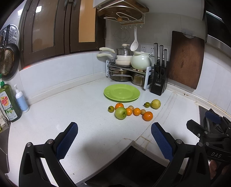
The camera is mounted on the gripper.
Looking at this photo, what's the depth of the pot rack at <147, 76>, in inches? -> The camera is 21.2 in from the pot rack at <147, 76>.
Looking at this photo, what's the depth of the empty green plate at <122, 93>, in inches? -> The camera is 22.0 in from the empty green plate at <122, 93>.
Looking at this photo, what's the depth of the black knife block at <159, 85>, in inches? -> The camera is 20.8 in from the black knife block at <159, 85>.
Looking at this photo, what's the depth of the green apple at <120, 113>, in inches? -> The camera is 13.6 in from the green apple at <120, 113>.
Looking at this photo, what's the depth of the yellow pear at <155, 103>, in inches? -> The camera is 16.0 in from the yellow pear at <155, 103>.
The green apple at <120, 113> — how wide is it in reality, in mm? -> 50 mm or so.
